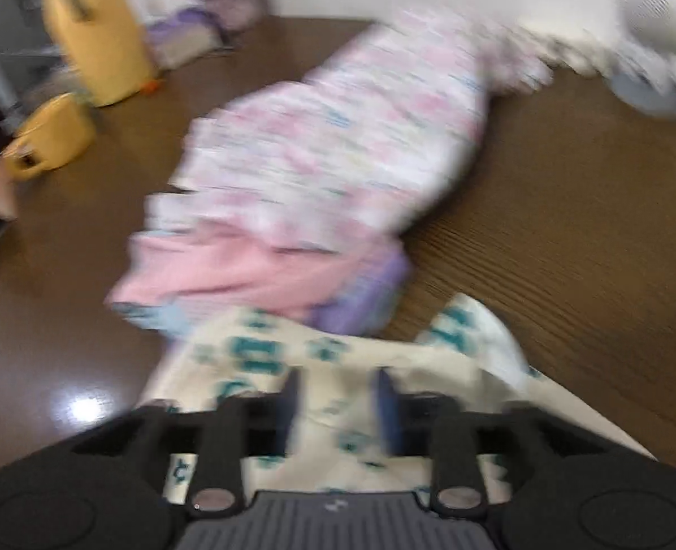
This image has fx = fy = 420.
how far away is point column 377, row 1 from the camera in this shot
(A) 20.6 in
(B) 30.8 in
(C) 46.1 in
(A)
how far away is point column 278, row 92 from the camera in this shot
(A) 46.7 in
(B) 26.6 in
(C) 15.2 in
(C)
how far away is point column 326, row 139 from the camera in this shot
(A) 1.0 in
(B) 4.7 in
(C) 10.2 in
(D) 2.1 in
(C)
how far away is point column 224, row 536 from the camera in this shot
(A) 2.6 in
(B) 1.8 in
(B)
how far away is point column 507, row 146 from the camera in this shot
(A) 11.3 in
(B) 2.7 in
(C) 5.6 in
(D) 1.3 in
(A)
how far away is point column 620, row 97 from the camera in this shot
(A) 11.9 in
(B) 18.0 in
(A)
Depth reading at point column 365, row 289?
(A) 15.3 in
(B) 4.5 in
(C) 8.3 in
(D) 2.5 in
(C)
